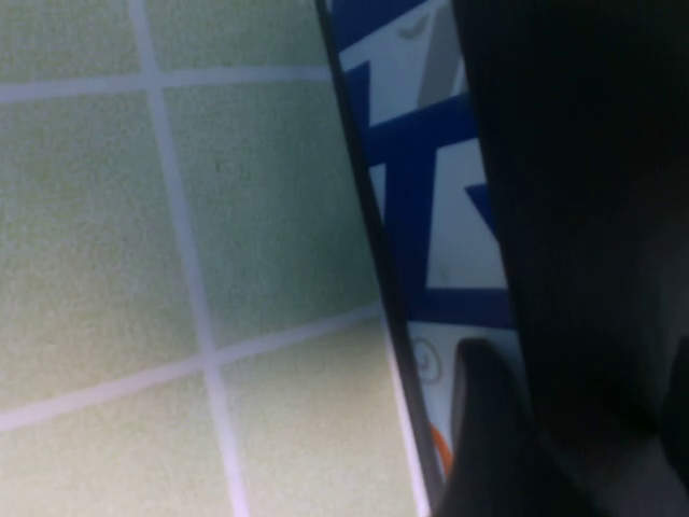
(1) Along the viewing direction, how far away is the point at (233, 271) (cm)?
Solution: 11.8 centimetres
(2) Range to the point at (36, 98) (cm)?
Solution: 10.2 centimetres
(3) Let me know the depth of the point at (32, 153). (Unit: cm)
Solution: 10.1 centimetres
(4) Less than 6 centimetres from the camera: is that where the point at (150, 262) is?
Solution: nope
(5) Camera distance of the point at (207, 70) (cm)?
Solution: 11.7 centimetres
